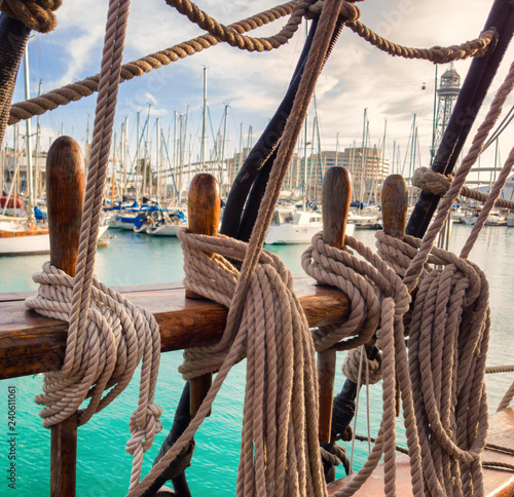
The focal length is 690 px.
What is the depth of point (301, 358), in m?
0.962
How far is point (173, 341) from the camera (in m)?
0.951
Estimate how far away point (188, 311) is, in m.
0.971
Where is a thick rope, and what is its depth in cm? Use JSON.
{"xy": [447, 364], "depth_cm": 113.1}
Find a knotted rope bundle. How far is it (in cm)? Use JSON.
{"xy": [102, 357], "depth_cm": 86.5}
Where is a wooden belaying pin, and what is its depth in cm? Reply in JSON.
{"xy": [334, 239], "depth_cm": 113.4}
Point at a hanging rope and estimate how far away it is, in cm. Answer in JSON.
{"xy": [428, 52], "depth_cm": 131.8}
